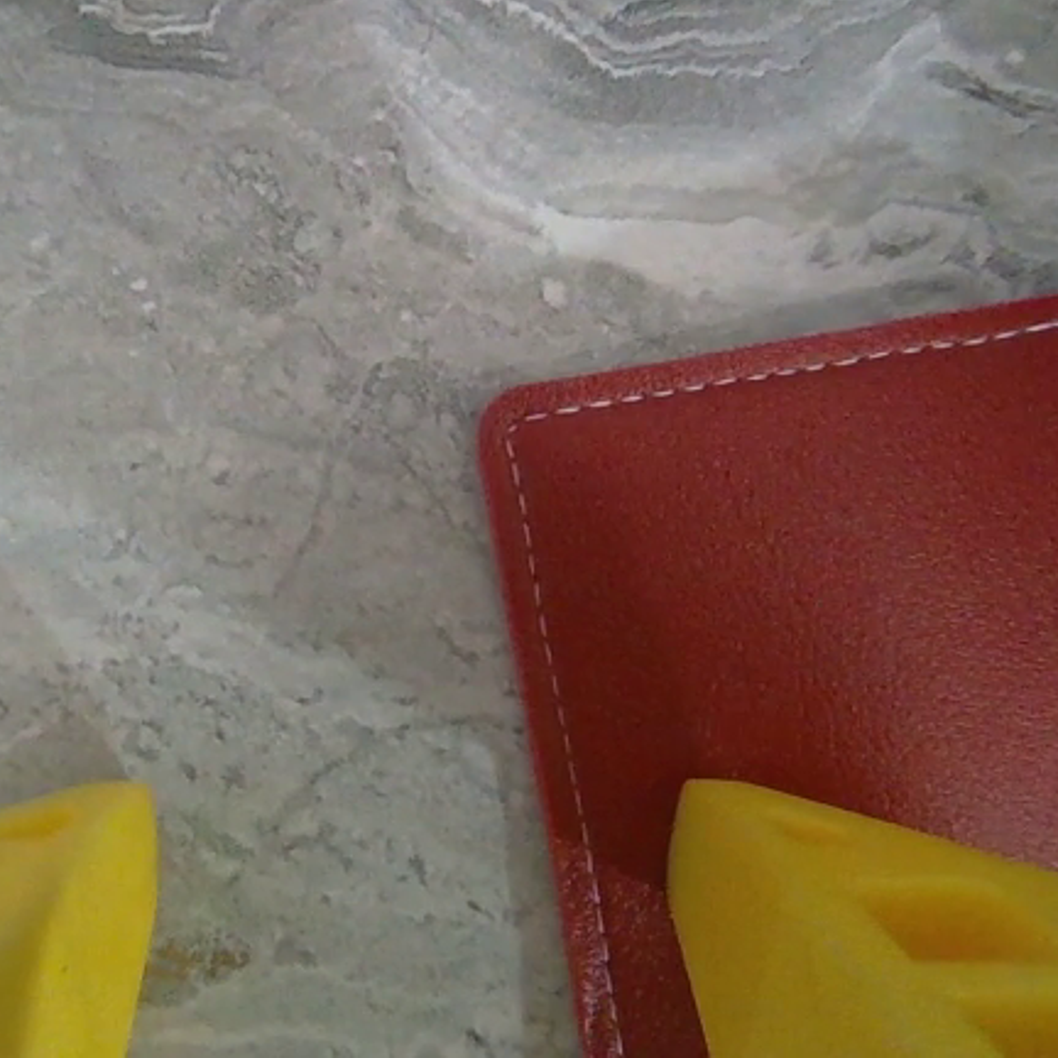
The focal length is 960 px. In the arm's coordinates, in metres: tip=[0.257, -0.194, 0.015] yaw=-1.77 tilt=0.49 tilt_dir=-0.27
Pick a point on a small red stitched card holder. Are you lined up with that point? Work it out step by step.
Small red stitched card holder: pixel (841, 569)
Going straight down, the gripper lands at: (416, 825)
Gap right in the picture ~ 0.041 m
Gap up in the picture ~ 0.026 m
Picture right, in the arm's axes = (cos(yaw), sin(yaw)) = (cos(-1.77), sin(-1.77)) = (-0.198, -0.980)
Picture up, in the arm's axes = (-sin(yaw), cos(yaw)) = (0.980, -0.198)
Move = gap right * picture right + gap up * picture up = 0.041 * (-0.198, -0.980) + 0.026 * (0.980, -0.198) = (0.017, -0.045) m
Target = tip + move = (0.257, -0.194) + (0.017, -0.045) = (0.274, -0.239) m
Length of the move = sqrt(0.017**2 + (-0.045)**2) = 0.048 m
Lined up (within 0.02 m)? 0.048 >= 0.02, so no
